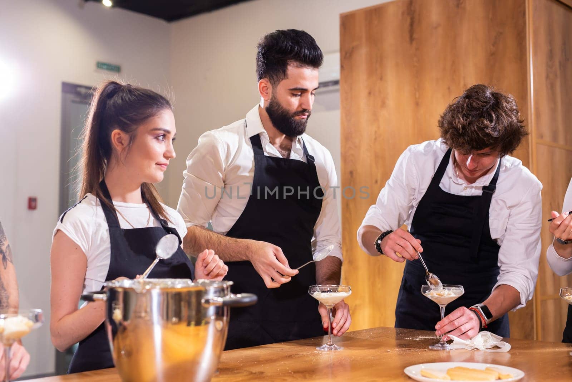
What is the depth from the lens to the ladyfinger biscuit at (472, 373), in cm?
128.7
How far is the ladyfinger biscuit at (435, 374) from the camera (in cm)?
131.1
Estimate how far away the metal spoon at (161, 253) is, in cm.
171.7
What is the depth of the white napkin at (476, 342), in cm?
175.2
